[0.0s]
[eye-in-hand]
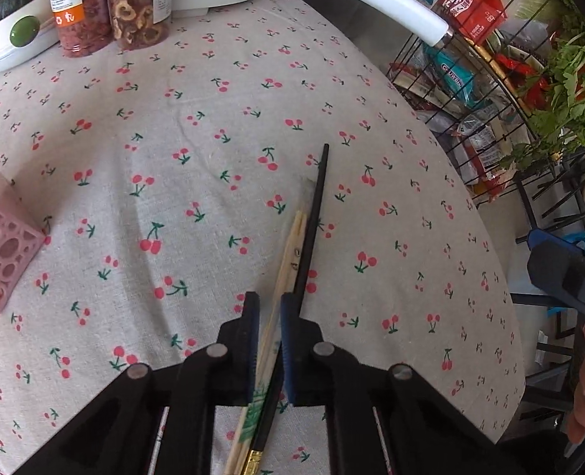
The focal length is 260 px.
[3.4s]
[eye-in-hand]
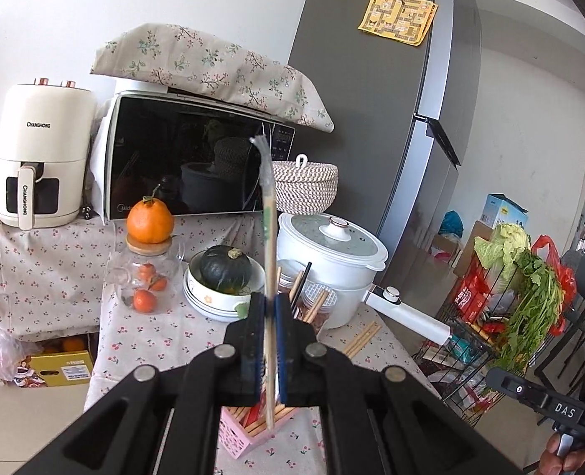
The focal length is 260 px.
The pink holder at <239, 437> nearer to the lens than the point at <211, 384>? no
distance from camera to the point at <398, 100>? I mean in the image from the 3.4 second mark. ~60.3 cm
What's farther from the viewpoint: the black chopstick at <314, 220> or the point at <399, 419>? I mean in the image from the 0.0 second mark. the black chopstick at <314, 220>
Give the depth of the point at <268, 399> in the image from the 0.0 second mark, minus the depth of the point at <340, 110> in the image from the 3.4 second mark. -62.1 cm
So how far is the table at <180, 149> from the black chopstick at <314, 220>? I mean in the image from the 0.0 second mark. ~9.3 cm
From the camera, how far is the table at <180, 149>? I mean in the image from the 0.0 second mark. ~14.0 cm
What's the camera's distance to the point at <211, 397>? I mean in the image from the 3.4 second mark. ~5.5 cm
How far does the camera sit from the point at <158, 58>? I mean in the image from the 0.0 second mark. ~15.5 cm
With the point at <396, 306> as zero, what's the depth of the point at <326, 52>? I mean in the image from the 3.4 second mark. ~25.7 cm
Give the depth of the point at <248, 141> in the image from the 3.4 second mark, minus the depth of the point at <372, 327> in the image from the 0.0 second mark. 41.3 cm
